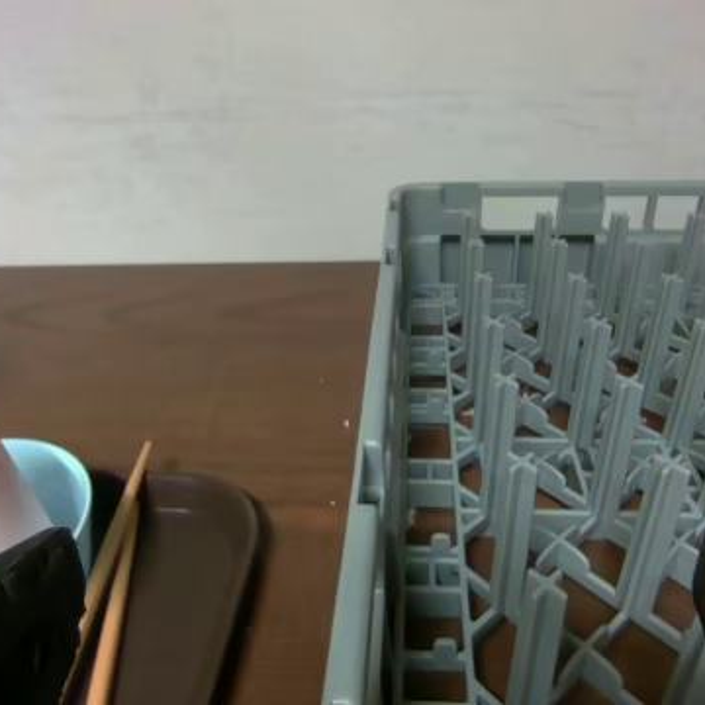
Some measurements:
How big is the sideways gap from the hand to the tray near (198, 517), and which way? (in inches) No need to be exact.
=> left by 4
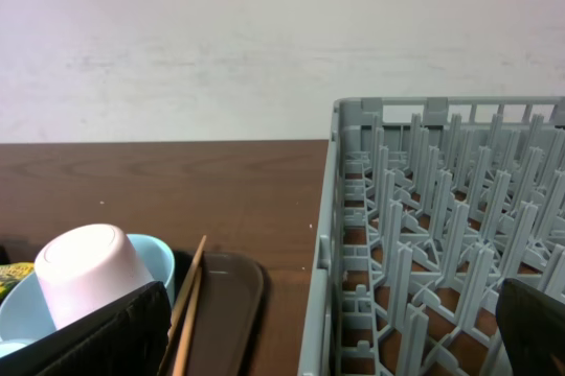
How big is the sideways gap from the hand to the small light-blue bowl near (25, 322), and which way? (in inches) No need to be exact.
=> left by 9
